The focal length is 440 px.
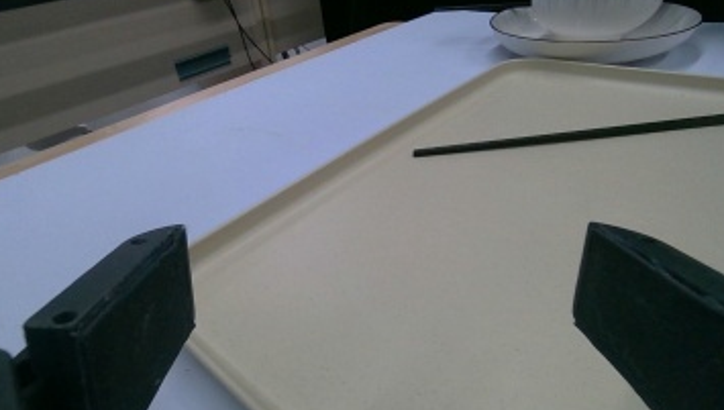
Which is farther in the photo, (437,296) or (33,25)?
(33,25)

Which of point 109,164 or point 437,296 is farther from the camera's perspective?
point 109,164

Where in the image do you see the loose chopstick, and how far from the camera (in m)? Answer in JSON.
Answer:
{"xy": [598, 135], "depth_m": 0.295}

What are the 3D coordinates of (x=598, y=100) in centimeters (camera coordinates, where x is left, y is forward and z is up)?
(-17.7, 34.4, 7.8)

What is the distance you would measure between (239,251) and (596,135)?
0.235 m

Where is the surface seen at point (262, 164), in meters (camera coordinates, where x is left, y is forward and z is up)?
(0.072, 0.313, 0.029)

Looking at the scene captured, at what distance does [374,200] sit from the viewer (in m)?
0.258

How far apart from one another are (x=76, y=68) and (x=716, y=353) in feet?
4.709

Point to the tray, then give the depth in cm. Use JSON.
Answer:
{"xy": [474, 280], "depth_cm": 19.9}

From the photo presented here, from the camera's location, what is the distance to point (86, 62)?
1178 mm

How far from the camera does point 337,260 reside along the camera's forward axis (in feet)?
0.712

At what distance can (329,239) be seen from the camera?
23.1 centimetres

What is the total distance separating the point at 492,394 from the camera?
0.501 ft

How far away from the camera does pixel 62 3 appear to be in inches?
43.03

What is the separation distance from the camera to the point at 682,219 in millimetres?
222

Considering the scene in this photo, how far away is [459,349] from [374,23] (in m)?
1.304

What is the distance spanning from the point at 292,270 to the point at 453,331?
81mm

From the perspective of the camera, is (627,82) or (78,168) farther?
(627,82)

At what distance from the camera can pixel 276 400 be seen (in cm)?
15.6
